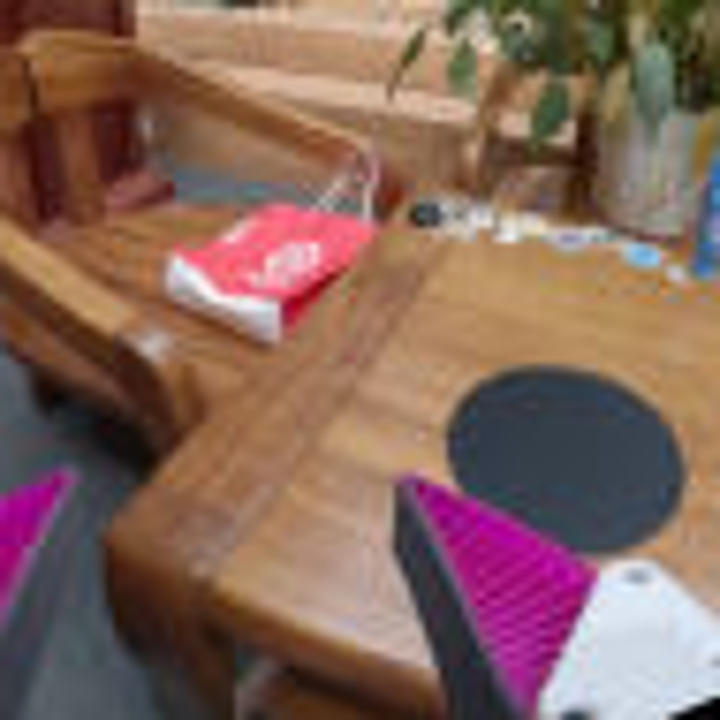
For my depth test, please say which of the wooden table near x=337, y=496 and the point at x=200, y=162 is the farther object.
A. the point at x=200, y=162
B. the wooden table near x=337, y=496
-> A
I want to know how far the point at x=208, y=11 is from the camera.
A. 66.2 cm
B. 251.9 cm
C. 129.1 cm
-> B
What distance separates the point at x=200, y=162 from the wooden table near x=337, y=496?
A. 139.1 cm
B. 213.3 cm
-> B
Please estimate how far the point at x=102, y=617 lies from the point at x=458, y=382.
A. 70.0 cm
B. 473.1 cm
C. 250.3 cm
D. 132.4 cm
-> A
